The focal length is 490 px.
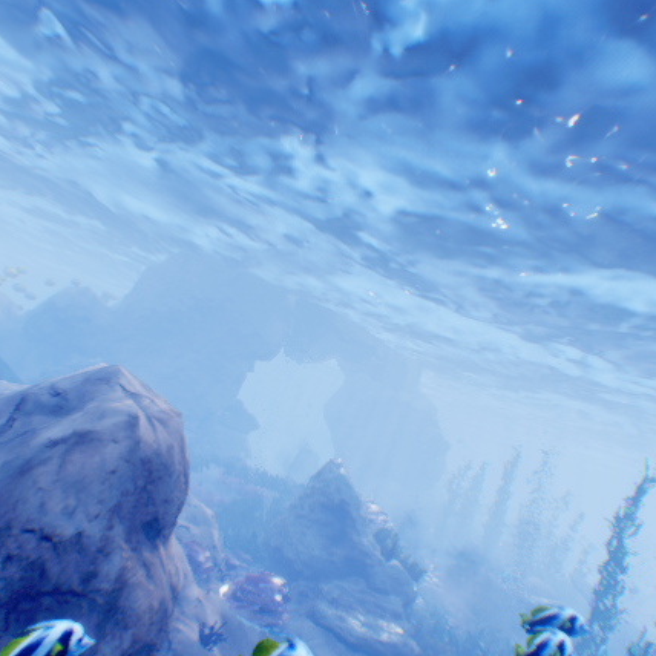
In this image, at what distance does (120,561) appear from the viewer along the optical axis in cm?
505

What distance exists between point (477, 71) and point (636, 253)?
733cm

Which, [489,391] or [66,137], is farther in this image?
[489,391]

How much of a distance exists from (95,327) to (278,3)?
71.8ft

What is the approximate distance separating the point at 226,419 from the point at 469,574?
18.3 meters

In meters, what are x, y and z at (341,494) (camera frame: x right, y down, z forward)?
(0.39, 5.29, 15.05)

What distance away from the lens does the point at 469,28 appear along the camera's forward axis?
8.58 meters

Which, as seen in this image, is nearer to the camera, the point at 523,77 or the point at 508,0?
the point at 508,0

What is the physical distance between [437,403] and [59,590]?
66.1 metres

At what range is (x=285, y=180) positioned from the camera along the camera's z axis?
52.8 feet

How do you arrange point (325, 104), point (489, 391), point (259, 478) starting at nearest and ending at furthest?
point (325, 104), point (259, 478), point (489, 391)

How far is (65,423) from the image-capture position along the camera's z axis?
217 inches

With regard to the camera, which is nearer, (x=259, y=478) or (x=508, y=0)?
(x=508, y=0)

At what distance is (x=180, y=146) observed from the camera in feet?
53.2

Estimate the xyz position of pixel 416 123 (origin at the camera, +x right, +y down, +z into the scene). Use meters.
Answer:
(1.89, -4.40, 11.32)

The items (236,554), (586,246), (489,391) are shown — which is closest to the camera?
(586,246)

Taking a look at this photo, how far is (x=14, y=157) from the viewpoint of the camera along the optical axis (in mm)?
23038

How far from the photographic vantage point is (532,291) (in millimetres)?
18346

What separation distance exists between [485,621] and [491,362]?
1663 cm

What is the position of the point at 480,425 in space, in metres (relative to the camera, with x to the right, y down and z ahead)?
(23.96, 15.75, 77.81)

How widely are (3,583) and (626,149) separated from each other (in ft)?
39.2

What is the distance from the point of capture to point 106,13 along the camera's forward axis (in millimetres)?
11086

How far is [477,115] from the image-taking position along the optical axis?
10471 millimetres
